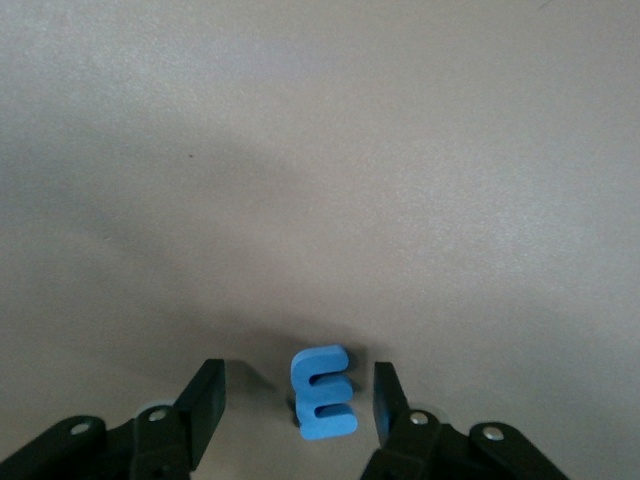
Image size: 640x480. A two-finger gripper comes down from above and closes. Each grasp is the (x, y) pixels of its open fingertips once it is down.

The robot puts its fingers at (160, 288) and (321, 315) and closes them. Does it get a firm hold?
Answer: No

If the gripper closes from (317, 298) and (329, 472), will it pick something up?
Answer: Yes

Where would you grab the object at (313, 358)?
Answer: [[268, 397], [376, 380]]

